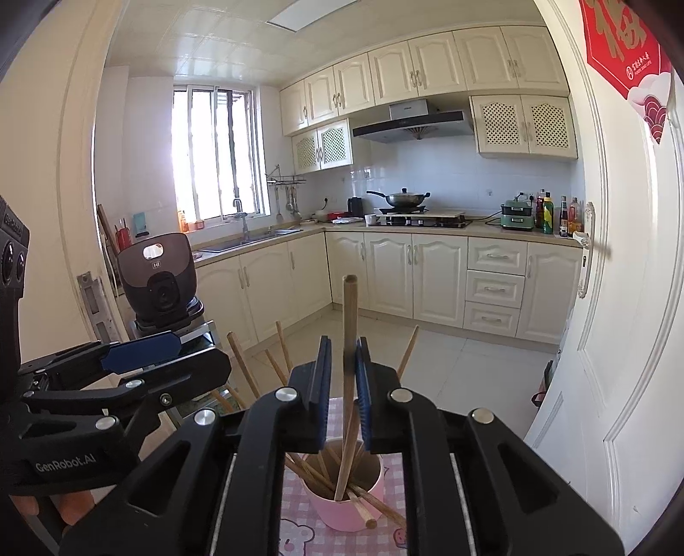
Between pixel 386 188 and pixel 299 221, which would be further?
pixel 299 221

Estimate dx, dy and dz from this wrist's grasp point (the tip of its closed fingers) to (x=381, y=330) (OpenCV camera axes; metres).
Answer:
(0.304, 0.353, 1.823)

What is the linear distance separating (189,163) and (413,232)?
1824mm

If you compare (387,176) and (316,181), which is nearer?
(387,176)

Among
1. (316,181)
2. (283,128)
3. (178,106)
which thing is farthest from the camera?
(316,181)

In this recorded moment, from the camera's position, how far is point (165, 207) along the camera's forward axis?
1565mm

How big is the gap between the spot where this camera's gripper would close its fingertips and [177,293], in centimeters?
80.3

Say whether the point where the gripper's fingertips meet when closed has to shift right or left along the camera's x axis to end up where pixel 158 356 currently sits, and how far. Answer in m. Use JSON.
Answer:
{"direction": "left", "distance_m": 0.117}

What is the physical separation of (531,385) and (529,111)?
168.7cm

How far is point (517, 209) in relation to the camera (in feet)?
4.38

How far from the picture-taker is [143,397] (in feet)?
0.21

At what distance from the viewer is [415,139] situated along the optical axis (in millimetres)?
1925

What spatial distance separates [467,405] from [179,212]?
7.469ft

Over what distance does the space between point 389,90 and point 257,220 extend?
1.57 m

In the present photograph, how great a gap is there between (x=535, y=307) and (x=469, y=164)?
1.17 meters

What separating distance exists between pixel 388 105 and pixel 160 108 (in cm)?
175.6

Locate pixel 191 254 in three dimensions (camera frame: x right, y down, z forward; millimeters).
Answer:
(-490, -78, 765)

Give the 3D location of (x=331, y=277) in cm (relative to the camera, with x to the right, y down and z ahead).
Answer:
(-8.2, -1.1, 229.6)

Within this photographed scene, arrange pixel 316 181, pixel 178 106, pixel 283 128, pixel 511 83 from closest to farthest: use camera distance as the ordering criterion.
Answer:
pixel 511 83, pixel 178 106, pixel 283 128, pixel 316 181

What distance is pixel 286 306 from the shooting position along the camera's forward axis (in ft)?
6.38

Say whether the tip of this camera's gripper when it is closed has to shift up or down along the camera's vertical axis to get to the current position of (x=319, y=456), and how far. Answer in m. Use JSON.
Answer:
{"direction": "down", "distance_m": 0.131}

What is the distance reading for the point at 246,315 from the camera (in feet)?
5.48

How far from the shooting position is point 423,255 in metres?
1.72

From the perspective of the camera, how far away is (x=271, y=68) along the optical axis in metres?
1.72

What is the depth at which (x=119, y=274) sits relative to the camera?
0.59 m

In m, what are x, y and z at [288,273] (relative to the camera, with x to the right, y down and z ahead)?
(-0.387, -0.037, 1.919)
